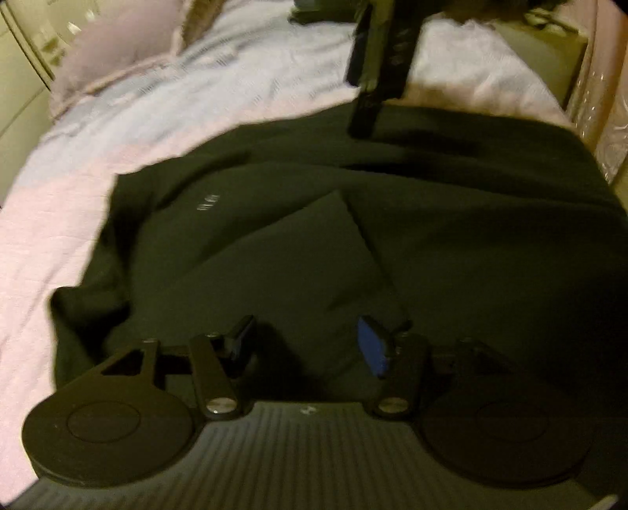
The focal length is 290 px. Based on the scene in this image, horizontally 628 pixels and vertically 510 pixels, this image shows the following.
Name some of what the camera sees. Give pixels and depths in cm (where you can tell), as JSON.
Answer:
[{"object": "mauve pillow", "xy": [114, 51], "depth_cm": 57.1}, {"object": "dark green collared shirt", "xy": [392, 234], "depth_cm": 15.0}, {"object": "small pale chest logo", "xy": [207, 202]}]

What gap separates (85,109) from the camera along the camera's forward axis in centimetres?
49.5

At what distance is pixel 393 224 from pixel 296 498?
0.136 m

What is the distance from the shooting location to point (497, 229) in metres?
0.136

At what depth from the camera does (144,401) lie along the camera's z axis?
57 millimetres

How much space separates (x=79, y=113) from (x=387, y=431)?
2.782ft

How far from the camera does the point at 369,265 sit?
0.146m

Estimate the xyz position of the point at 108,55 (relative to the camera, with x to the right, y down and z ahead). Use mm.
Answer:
(-614, -607, 578)

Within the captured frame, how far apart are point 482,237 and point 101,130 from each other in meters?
0.534

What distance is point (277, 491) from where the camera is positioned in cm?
3.8

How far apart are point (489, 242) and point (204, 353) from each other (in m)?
0.144

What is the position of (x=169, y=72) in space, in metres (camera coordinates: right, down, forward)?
(-0.256, -0.332, 0.417)

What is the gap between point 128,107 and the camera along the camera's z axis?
1.246 ft

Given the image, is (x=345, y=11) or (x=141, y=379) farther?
(x=345, y=11)

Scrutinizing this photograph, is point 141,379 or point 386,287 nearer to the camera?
point 141,379

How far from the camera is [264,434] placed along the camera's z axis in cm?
5.3

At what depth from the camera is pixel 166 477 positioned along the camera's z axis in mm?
37

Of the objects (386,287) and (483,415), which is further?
(386,287)
